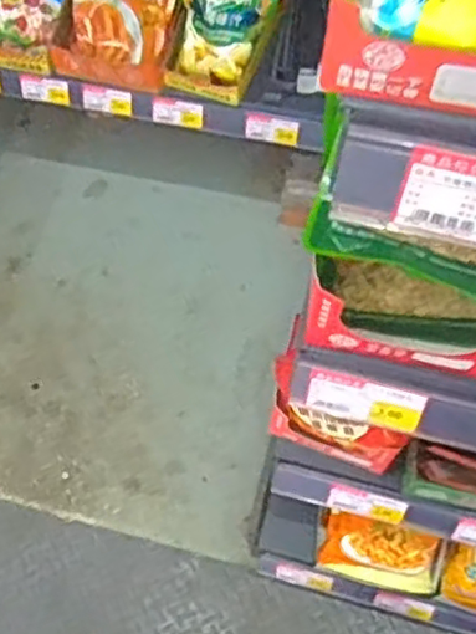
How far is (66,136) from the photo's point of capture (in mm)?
1897

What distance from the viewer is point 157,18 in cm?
125.0

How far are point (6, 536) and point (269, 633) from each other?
479 mm

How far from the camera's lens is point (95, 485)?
4.451 feet

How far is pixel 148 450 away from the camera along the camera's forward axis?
1.393 meters

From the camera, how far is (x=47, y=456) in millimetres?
1381

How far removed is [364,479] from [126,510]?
2.067ft

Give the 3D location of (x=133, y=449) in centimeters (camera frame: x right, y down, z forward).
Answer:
(-18.7, 23.7, 139.2)

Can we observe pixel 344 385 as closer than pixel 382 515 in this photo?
Yes

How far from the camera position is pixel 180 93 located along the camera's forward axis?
125.2 centimetres

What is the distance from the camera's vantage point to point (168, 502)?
134.7 cm

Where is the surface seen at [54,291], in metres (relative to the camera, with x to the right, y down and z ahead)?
(-0.369, -0.050, 1.570)

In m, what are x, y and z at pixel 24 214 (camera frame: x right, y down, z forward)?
(-0.438, -0.209, 1.612)

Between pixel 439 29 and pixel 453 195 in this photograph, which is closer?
pixel 439 29

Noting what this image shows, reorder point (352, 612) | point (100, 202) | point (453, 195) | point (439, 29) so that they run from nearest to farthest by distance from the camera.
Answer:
point (439, 29)
point (453, 195)
point (352, 612)
point (100, 202)

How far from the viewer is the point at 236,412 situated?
140.4 centimetres

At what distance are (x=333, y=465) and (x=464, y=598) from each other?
0.395 metres

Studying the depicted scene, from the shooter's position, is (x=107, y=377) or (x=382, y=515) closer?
(x=382, y=515)

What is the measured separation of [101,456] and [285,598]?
1.313ft

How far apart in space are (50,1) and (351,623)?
109.9 centimetres

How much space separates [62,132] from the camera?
189.0 cm

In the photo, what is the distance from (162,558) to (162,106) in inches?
29.15

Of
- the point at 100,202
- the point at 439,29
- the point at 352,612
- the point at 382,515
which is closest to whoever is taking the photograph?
the point at 439,29
